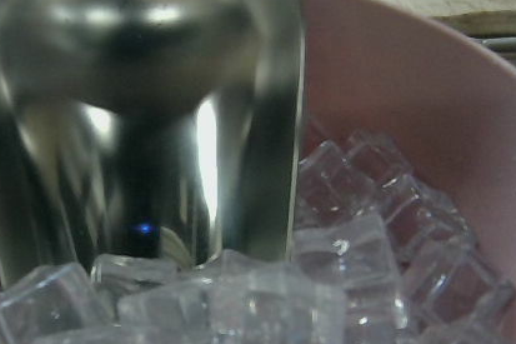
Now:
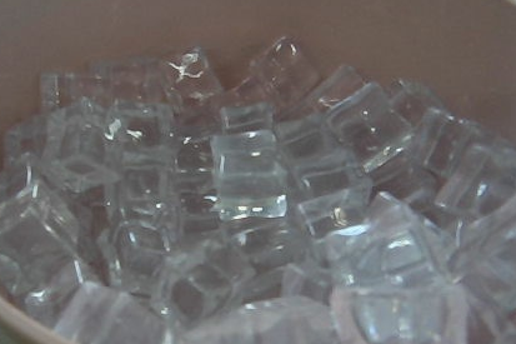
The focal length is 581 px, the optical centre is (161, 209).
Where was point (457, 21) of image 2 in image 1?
[412, 62]
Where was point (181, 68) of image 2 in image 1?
moved
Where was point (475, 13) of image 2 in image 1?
[429, 53]
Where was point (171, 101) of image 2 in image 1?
moved
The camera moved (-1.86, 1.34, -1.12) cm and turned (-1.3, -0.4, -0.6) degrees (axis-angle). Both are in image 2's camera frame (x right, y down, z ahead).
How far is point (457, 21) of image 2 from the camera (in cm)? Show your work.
In image 1: (412, 62)
Lens distortion: small
Corrected for the turn = (412, 62) rotated by (1.3, 0.4, 0.6) degrees = (420, 50)
Shift in x = 420 - 457 = -37 px
Pixels from centre = 420 - 161 = 259 px
Depth = (focal length * move right - pixels from centre * move ahead) / shift = (581 * (-1.86) - 259 * (-1.12)) / (-37) = (-1080.66 - (-290.08)) / (-37) = -790.58 / (-37) = 21.4 cm
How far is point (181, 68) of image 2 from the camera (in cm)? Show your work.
In image 1: it moved, so can't triangulate
Depth ≈ 24.0 cm
